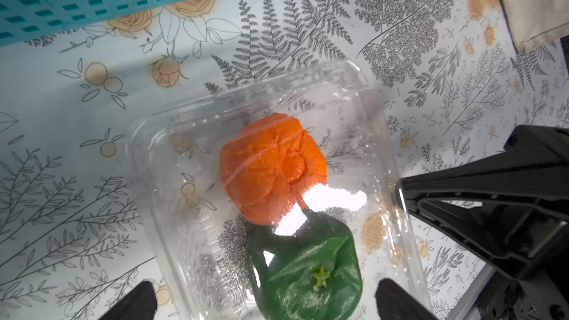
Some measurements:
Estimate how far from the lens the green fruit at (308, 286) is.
13.2 centimeters.
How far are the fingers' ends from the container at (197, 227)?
7.5 centimeters.
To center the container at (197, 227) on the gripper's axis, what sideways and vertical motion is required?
4.5 centimeters to the left, 2.0 centimeters down.
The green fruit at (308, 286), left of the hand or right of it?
Right.
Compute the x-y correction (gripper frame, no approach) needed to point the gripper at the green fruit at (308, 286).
2.6 centimeters to the right, 3.3 centimeters down.
